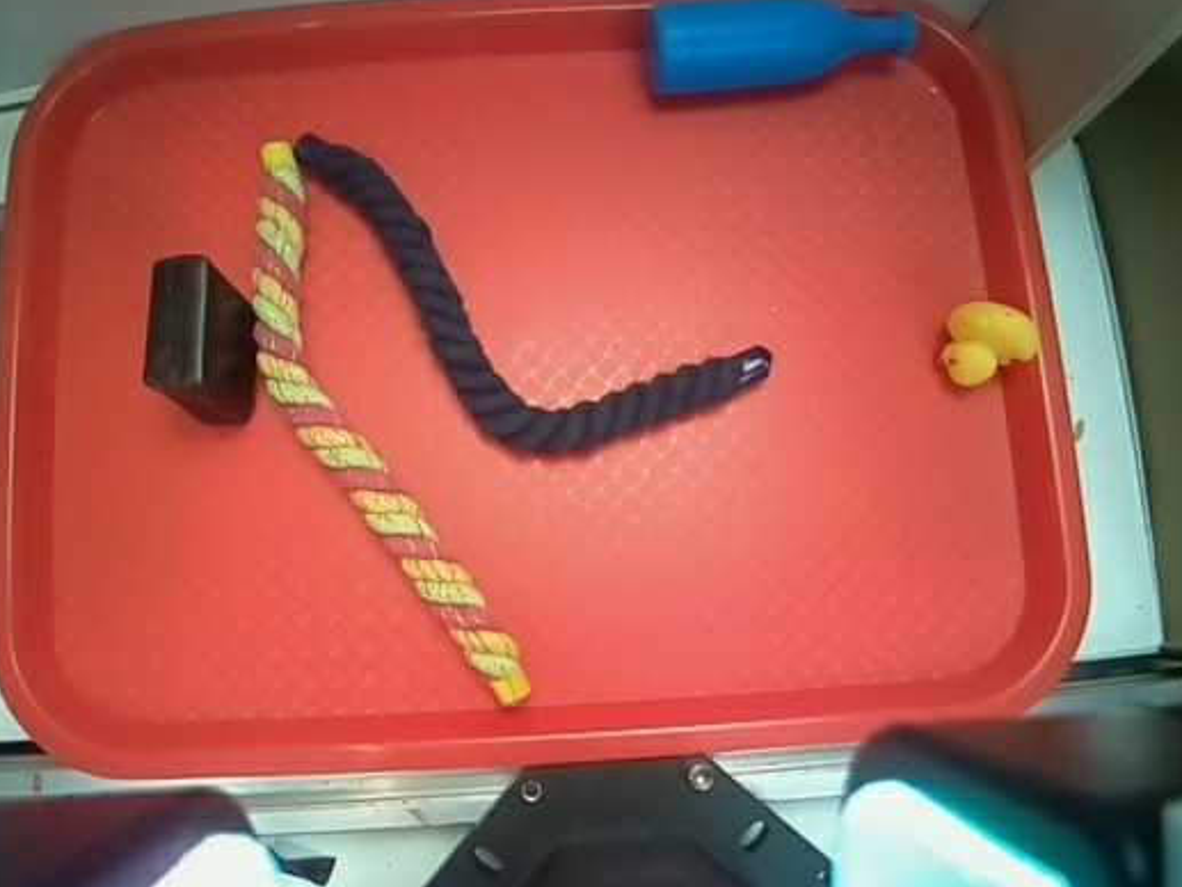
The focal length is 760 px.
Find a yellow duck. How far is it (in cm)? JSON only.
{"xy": [986, 341], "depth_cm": 28.2}
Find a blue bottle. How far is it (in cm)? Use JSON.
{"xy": [764, 46], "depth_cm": 28.7}
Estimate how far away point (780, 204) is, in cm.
30.1
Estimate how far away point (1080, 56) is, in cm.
26.0
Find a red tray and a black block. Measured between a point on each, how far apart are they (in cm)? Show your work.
Red tray: pixel (787, 572), depth ≈ 28.9 cm
Black block: pixel (202, 337), depth ≈ 25.6 cm
Offset across the image ≈ 22.7 cm
Depth offset = 28.9 - 25.6 = 3.3 cm
Straight-line distance = sqrt(offset across the image^2 + depth offset^2) = sqrt(22.7^2 + 3.3^2) = 22.9 cm
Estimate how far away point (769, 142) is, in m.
0.303
